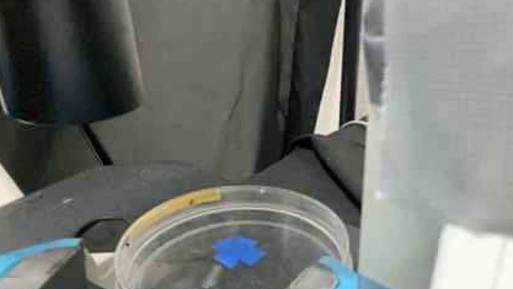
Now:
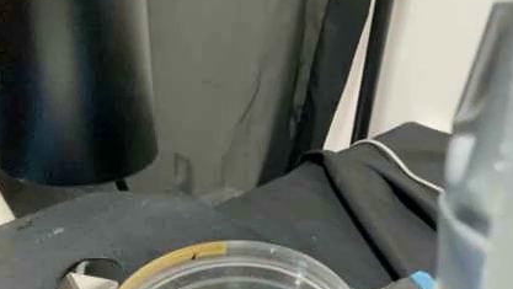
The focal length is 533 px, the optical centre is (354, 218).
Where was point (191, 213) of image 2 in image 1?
[187, 177]
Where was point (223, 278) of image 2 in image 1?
[222, 223]
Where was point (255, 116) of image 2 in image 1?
[242, 112]
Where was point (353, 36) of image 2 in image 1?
[329, 24]
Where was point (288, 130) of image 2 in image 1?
[276, 124]
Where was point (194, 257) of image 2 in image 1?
[192, 204]
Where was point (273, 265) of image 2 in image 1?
[266, 206]
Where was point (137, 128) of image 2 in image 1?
[127, 70]
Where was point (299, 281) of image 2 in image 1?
[290, 216]
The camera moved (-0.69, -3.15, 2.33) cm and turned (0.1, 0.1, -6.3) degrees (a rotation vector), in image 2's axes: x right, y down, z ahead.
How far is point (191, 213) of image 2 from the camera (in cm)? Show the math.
Match in image 1: (187, 177)
Lens distortion: small
With the camera's turn undone = (187, 177) rotated by (-0.1, -0.1, 6.3) degrees = (191, 160)
Disparity in y = 160 - 213 = -53 px
Pixels from centre = 160 - 218 = -58 px
Depth = (focal length * move down - pixels from centre * move ahead) / disparity = (533 * (-3.15) - (-58) * 2.33) / (-53) = (-1678.95 - (-135.14)) / (-53) = -1543.81 / (-53) = 29.1 cm
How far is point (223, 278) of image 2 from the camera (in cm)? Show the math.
Match in image 1: (222, 223)
Lens distortion: small
With the camera's turn undone = (222, 223) rotated by (-0.1, -0.1, 6.3) degrees = (221, 209)
Disparity in y = 209 - 278 = -69 px
Pixels from centre = 209 - 218 = -9 px
Depth = (focal length * move down - pixels from centre * move ahead) / disparity = (533 * (-3.15) - (-9) * 2.33) / (-69) = (-1678.95 - (-20.97)) / (-69) = -1657.98 / (-69) = 24.0 cm
